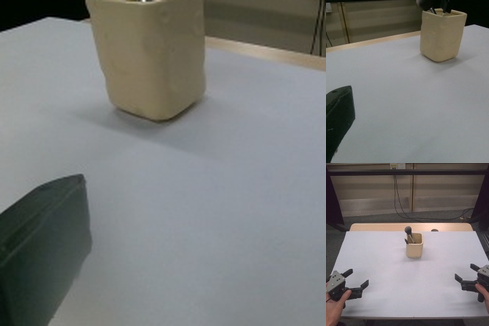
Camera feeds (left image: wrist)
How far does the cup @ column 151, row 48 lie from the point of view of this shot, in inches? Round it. 11 inches
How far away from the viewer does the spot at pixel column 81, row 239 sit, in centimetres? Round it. 9 centimetres
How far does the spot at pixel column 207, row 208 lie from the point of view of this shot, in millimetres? 231 millimetres
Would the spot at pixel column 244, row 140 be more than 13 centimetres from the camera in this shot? Yes
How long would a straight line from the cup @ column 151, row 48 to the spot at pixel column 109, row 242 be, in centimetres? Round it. 16 centimetres
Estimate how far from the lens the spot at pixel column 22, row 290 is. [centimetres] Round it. 7 centimetres
